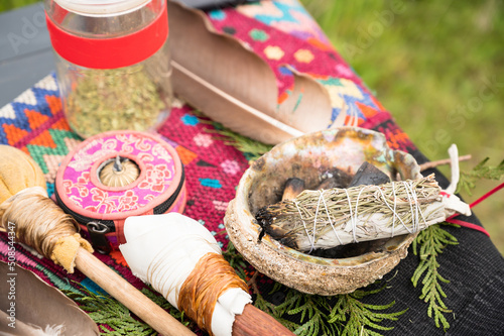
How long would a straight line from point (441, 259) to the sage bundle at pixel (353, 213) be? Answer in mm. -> 93
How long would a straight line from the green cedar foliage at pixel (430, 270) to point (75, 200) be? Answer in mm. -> 220
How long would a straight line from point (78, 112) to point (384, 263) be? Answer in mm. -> 242
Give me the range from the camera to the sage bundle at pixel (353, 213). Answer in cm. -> 42.9
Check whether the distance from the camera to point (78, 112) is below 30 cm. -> No
